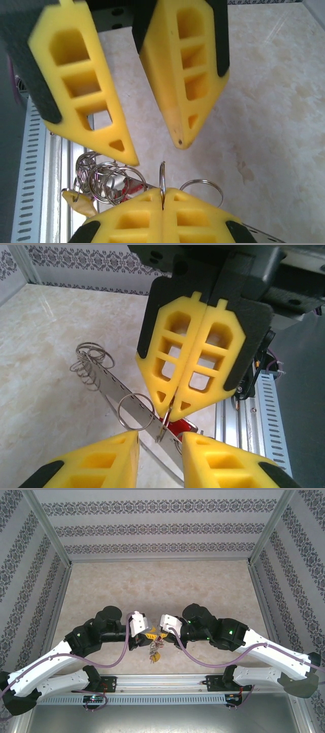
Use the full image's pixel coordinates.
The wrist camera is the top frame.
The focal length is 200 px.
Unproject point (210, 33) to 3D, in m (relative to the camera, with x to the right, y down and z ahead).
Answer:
(0.019, -0.035, 0.076)

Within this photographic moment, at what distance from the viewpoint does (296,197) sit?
1.221 feet

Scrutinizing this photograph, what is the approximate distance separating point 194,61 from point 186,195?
0.185 feet

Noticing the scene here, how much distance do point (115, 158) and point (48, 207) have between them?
323 millimetres

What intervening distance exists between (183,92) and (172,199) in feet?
0.140

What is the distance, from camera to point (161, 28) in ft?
0.247

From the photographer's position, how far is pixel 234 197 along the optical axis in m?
0.362

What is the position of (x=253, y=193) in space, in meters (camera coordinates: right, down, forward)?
(0.168, 0.129, 0.368)

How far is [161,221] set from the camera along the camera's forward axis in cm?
6.3

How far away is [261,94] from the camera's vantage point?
18.80 inches

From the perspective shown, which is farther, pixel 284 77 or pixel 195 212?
pixel 284 77

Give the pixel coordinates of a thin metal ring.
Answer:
[162, 177]

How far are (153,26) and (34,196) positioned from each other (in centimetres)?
36.2

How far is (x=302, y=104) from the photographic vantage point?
0.475m

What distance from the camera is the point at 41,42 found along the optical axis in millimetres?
59

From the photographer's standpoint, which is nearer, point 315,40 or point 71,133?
point 71,133

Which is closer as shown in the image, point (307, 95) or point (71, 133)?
point (71, 133)

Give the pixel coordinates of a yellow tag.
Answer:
[81, 201]

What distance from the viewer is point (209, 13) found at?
0.074 m
